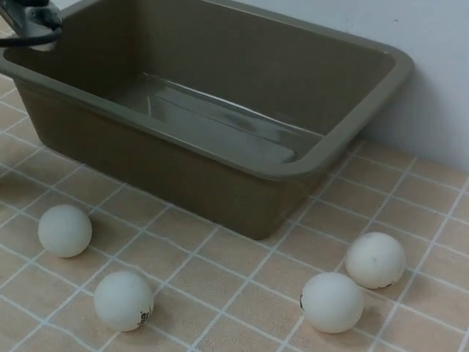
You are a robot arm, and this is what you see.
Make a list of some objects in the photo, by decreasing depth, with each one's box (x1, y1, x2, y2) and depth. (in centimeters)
1. white ball: [38, 204, 92, 258]; 48.4 cm
2. white ball: [345, 232, 406, 289]; 45.5 cm
3. white ball: [94, 271, 154, 331]; 43.0 cm
4. white ball: [299, 272, 364, 334]; 42.7 cm

